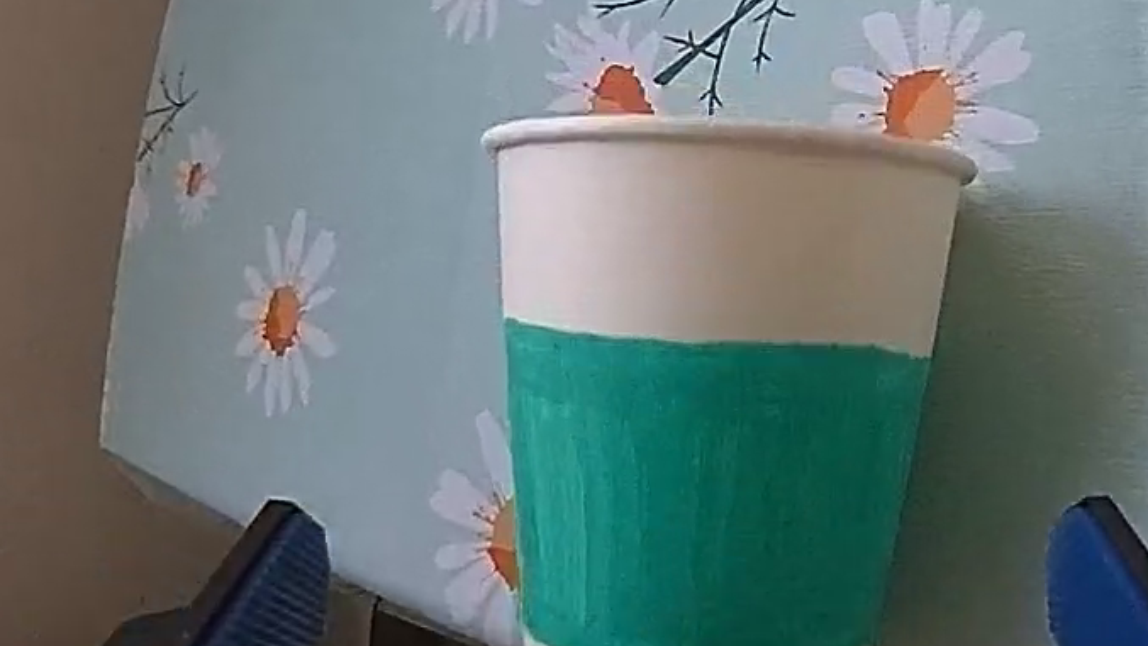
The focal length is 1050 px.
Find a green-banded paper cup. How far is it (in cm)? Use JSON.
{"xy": [714, 292], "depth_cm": 12.9}
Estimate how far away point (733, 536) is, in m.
0.13
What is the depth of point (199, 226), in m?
0.37
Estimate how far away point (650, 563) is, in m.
0.14
